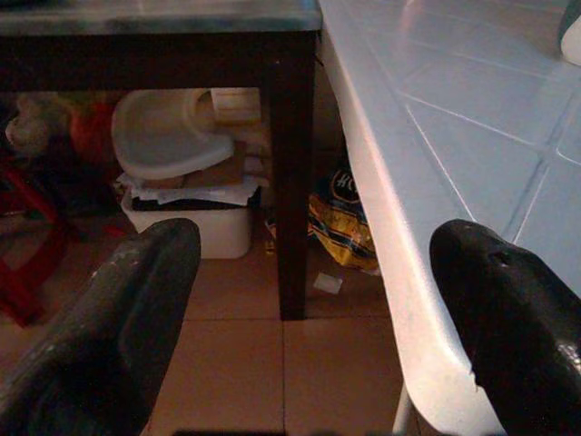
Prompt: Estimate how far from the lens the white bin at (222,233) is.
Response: 98.7 cm

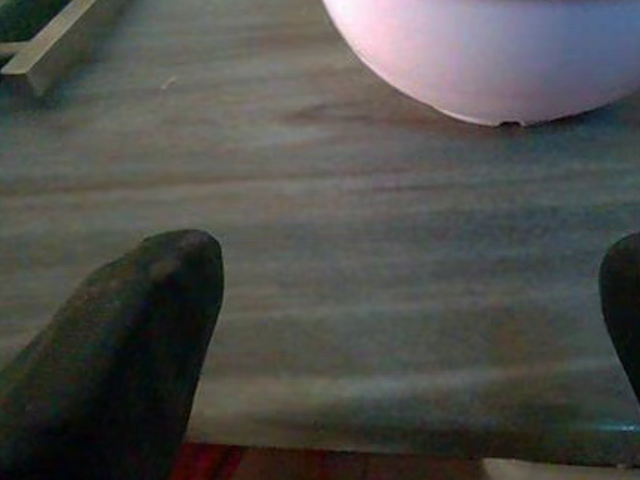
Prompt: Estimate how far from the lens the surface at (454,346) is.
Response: 14.7 cm

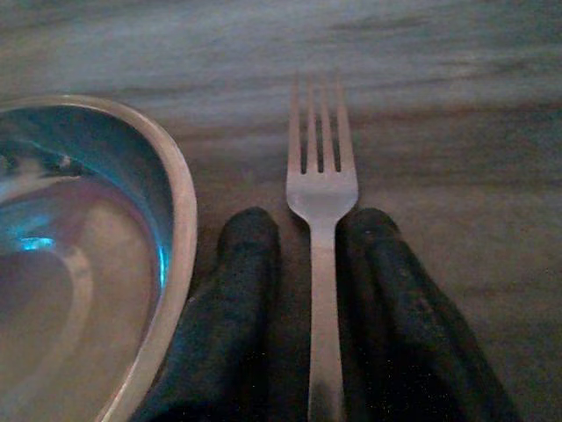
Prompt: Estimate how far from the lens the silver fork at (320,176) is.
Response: 11.2 cm

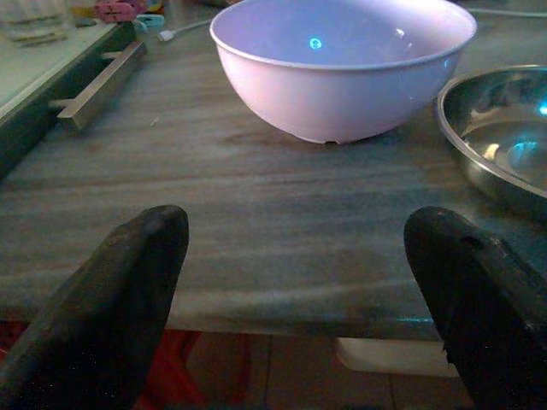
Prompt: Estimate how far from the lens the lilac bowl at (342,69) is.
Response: 14.1 cm

